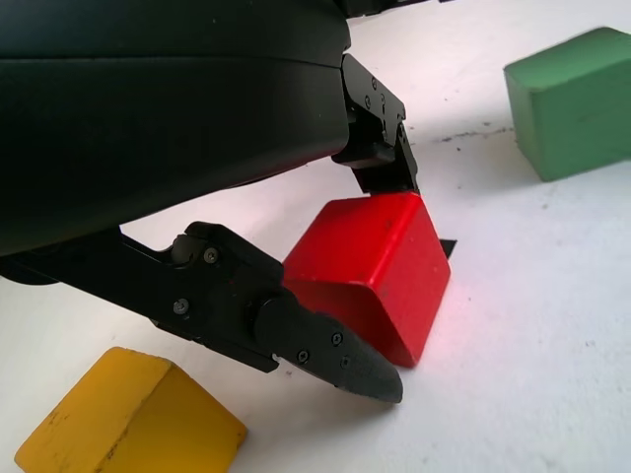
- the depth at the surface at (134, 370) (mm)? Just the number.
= 122
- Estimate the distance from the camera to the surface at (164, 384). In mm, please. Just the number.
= 115
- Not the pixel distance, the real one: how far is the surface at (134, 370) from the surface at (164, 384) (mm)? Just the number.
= 15
